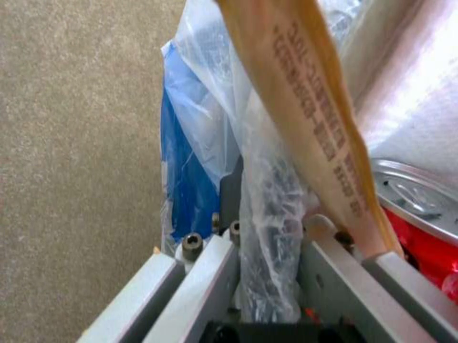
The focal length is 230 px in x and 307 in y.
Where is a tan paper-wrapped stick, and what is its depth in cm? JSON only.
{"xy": [282, 41], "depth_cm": 6.5}
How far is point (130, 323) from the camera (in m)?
0.068
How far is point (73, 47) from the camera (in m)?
0.401
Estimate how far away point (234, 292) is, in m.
0.101
